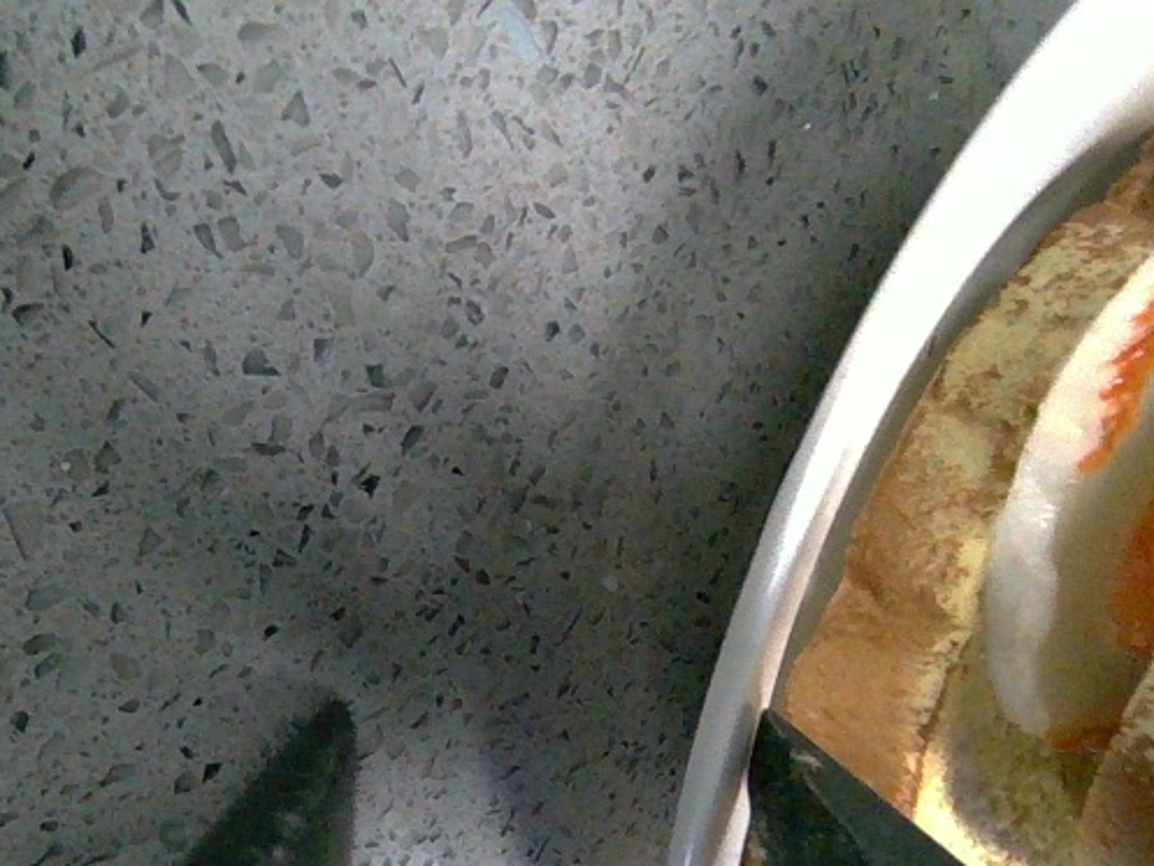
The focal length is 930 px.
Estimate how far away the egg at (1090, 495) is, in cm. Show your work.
True size ≈ 4.4 cm
Edge pixels: (1090, 328), (1090, 748)
Size in the image = 748 - 328 = 420 px
Depth = focal length × true size / size in the image = 930 × 4.4 / 420 = 9.7 cm
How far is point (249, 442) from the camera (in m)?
0.08
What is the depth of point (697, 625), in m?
0.13
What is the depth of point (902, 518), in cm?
11.3
